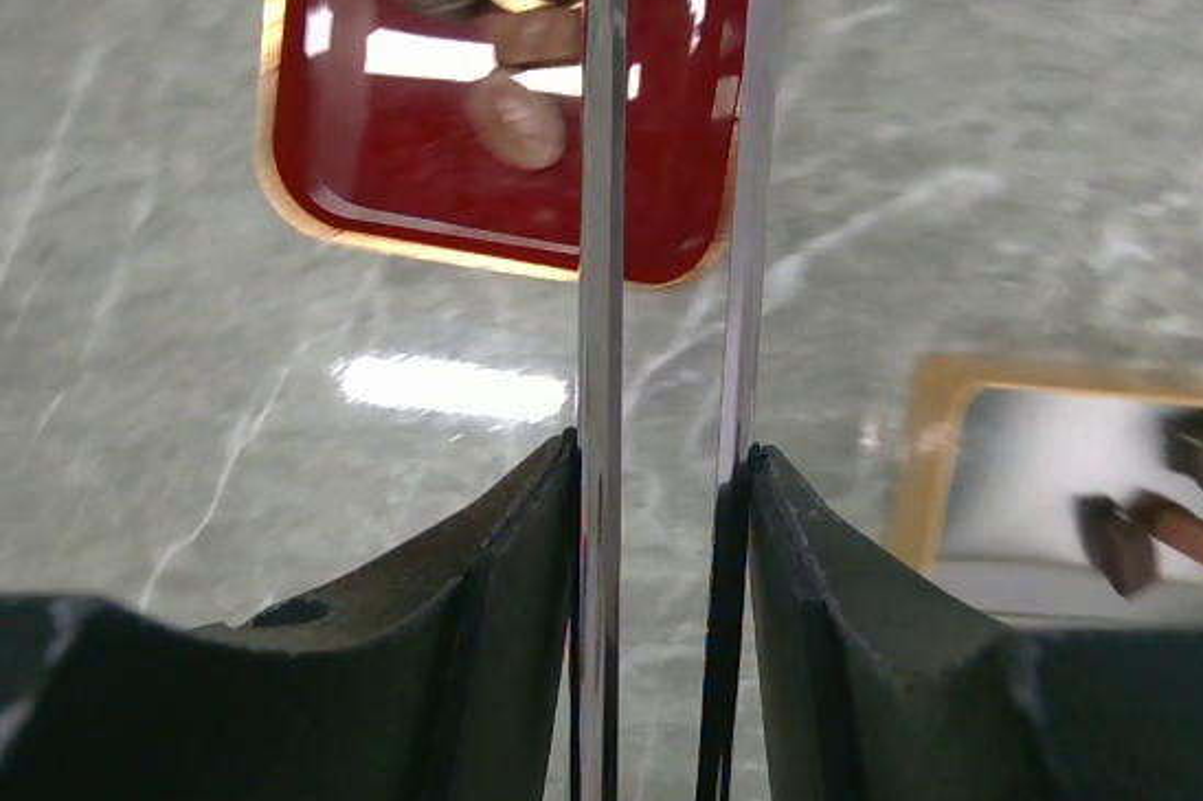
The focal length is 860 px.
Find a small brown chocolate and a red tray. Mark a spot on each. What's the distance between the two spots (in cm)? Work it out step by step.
Small brown chocolate: pixel (519, 121), depth: about 30.1 cm
Red tray: pixel (374, 163), depth: about 31.8 cm
Gap across the image: about 5.9 cm
Depth gap = 31.8 - 30.1 = 1.7 cm
Distance = sqrt(gap across the image^2 + depth gap^2) = sqrt(5.9^2 + 1.7^2) = 6.1 cm
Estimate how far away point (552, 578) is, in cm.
12.0
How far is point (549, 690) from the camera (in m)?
0.120
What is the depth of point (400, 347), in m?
0.338
